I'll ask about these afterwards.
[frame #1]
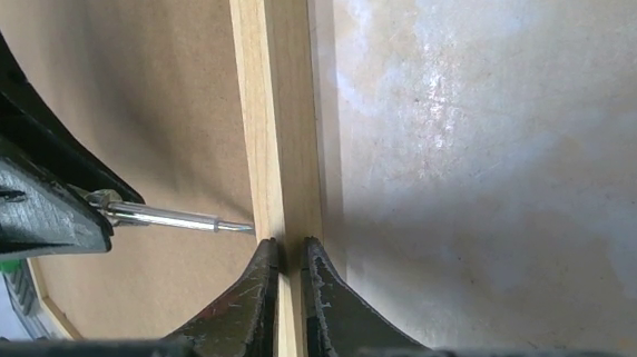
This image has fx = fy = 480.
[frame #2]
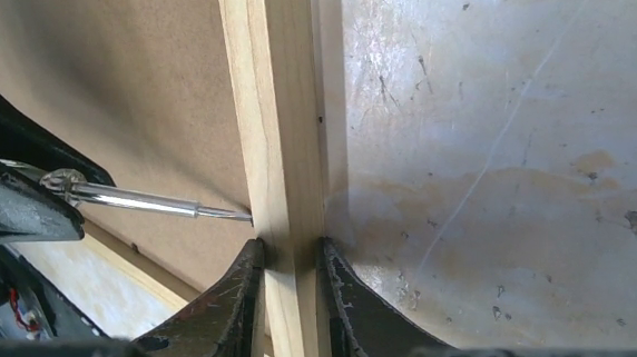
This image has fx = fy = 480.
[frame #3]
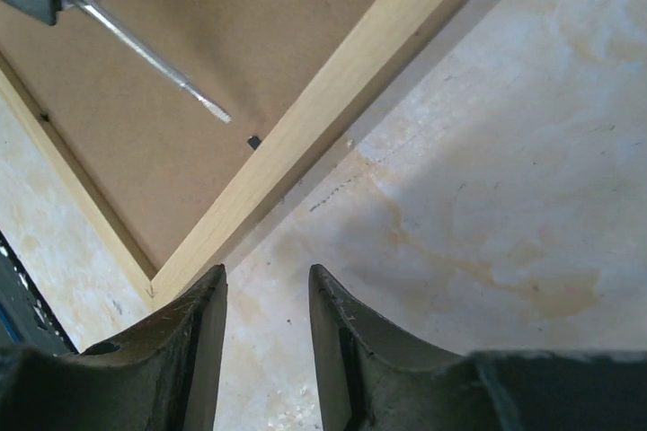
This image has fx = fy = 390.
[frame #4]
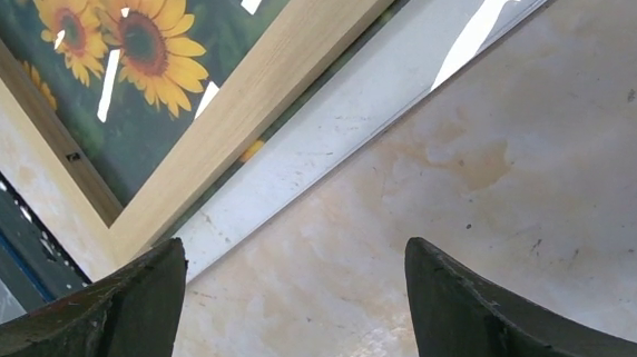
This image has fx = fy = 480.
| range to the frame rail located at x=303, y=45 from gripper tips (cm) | 6.9 |
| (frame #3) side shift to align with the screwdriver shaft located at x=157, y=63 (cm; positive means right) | -4.1 |
